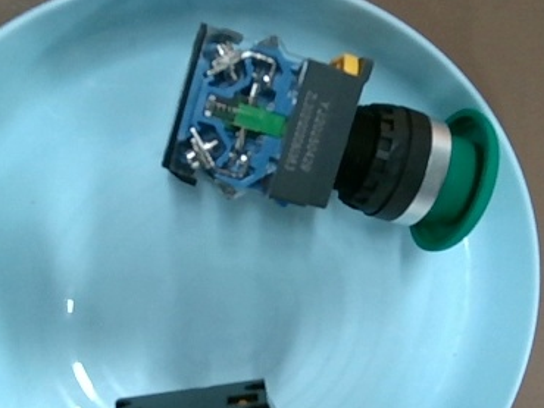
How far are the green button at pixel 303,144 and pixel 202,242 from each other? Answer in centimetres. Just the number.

4.7

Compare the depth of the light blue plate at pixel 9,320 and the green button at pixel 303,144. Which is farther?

light blue plate

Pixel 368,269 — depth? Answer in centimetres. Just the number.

17.2

